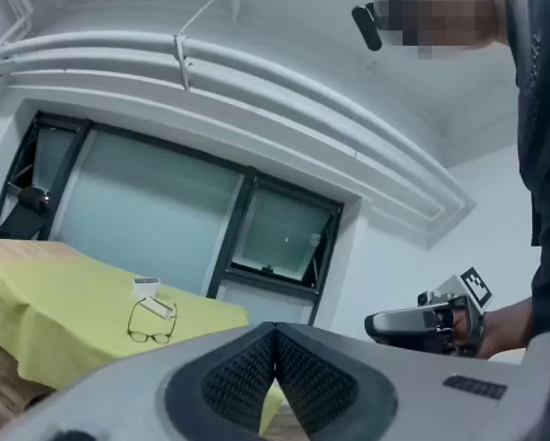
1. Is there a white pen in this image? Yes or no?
No
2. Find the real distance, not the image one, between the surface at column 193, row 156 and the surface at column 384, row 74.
205cm
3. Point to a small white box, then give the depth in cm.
column 147, row 284, 79cm
